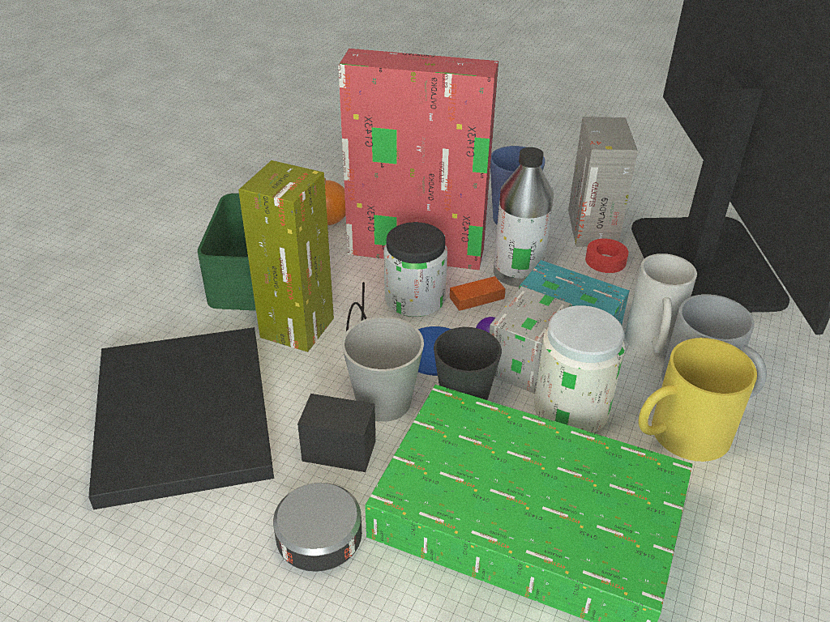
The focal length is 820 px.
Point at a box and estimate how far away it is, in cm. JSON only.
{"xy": [288, 253], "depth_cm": 93.3}
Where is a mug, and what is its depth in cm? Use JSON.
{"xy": [658, 302], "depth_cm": 97.6}
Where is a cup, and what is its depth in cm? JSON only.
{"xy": [467, 357], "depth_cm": 95.9}
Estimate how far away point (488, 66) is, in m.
1.005
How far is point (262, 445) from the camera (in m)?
0.879
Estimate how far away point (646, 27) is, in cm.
188.4
